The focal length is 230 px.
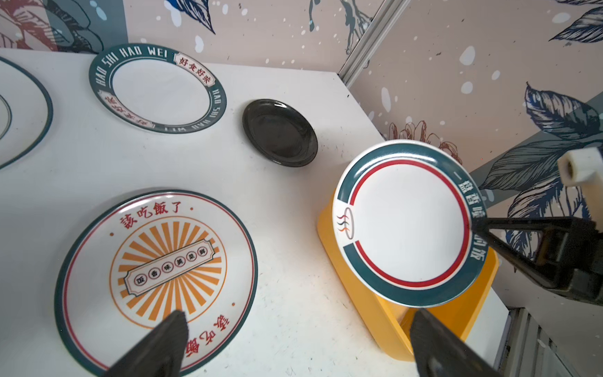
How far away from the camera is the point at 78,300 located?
208mm

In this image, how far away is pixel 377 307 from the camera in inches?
11.50

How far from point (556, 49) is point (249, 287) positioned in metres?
0.63

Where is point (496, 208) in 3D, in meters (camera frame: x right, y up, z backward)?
(0.448, -0.044, -0.544)

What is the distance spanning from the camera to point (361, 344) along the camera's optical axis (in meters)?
0.32

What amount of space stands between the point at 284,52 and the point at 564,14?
1.698ft

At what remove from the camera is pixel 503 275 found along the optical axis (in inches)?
22.37

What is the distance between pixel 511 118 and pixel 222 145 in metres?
0.57

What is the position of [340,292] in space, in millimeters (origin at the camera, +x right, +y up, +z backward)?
(57, -143, -344)

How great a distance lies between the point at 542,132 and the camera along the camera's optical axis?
0.46m

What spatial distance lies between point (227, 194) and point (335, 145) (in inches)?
10.80

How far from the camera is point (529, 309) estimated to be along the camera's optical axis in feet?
1.81

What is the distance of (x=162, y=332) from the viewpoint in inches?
3.16

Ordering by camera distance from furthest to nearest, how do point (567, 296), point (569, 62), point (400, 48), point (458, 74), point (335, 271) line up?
point (400, 48) → point (458, 74) → point (569, 62) → point (335, 271) → point (567, 296)

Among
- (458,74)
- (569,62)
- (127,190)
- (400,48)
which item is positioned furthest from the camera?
(400,48)

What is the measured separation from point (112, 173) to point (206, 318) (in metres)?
0.20

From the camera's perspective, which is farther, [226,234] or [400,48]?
[400,48]

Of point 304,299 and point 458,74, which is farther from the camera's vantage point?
point 458,74

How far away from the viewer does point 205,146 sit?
36.0cm

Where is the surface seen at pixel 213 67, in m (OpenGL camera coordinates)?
(-0.174, 0.222, -0.455)

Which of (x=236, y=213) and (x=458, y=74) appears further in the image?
(x=458, y=74)

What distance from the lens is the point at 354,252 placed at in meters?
0.27

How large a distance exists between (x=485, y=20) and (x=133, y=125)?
2.193ft
